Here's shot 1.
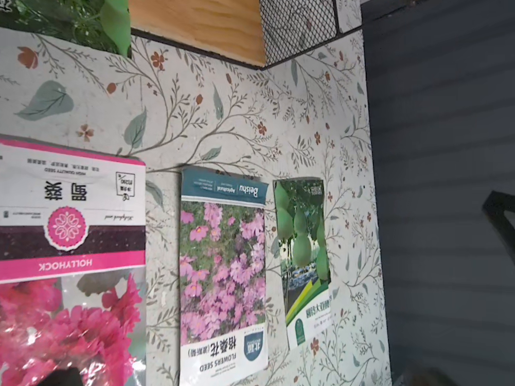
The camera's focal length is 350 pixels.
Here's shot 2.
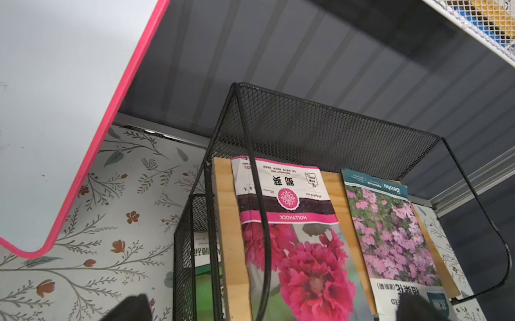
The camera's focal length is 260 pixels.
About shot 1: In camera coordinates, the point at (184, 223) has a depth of 27.2 centimetres.
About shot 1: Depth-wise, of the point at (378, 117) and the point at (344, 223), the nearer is the point at (344, 223).
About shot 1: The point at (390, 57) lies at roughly 69.7 centimetres from the camera.
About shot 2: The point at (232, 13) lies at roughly 36.5 centimetres from the camera.
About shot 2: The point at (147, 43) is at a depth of 20.5 centimetres.
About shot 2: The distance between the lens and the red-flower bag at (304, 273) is 22.6 centimetres.
